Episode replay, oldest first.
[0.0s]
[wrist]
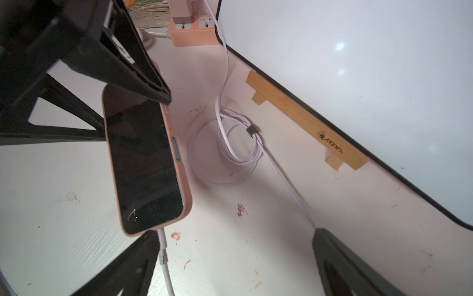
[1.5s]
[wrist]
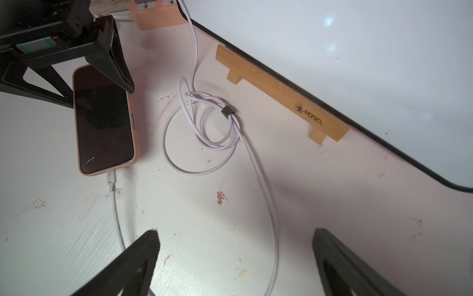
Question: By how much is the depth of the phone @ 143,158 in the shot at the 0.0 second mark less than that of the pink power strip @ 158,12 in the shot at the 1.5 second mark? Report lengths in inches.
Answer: 6.7 inches

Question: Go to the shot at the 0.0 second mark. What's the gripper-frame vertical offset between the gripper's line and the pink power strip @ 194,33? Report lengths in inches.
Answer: 5.1 inches up

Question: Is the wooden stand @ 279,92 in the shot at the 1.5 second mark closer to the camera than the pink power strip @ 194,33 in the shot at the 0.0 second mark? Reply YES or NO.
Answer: YES

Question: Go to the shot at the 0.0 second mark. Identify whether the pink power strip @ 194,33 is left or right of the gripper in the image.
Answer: left

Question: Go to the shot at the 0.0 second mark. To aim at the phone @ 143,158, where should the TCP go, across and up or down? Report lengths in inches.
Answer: 3.2 inches to the left and 0.5 inches up

